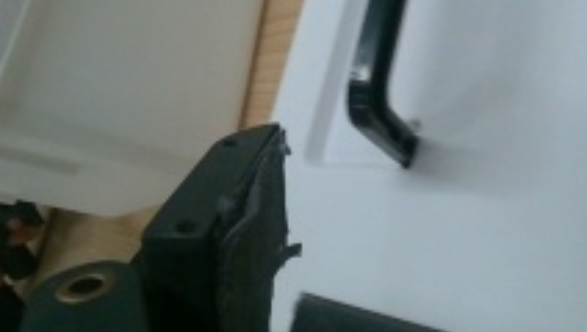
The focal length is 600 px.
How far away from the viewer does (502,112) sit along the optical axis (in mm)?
160

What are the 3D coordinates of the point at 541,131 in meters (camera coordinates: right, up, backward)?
(0.064, 0.009, -0.148)

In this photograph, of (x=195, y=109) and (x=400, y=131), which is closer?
(x=400, y=131)

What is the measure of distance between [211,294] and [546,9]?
0.424 ft

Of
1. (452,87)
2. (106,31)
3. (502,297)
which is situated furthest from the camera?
(106,31)

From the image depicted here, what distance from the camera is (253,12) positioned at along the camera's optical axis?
354 mm

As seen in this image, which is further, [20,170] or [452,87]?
[20,170]

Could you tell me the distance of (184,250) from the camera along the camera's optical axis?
0.072 metres

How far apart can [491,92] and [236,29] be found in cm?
20.7

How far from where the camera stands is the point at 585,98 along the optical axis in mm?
140

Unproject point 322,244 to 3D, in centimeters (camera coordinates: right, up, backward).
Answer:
(1.1, -2.7, -20.8)

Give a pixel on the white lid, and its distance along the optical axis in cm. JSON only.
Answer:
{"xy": [563, 78], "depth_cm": 14.7}

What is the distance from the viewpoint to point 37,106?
271 mm

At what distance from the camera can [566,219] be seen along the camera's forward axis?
5.34 inches

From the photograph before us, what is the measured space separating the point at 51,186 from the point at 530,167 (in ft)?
0.864

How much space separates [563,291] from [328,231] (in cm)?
9.2

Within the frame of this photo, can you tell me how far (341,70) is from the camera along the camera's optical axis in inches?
9.40

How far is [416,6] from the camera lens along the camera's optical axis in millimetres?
204
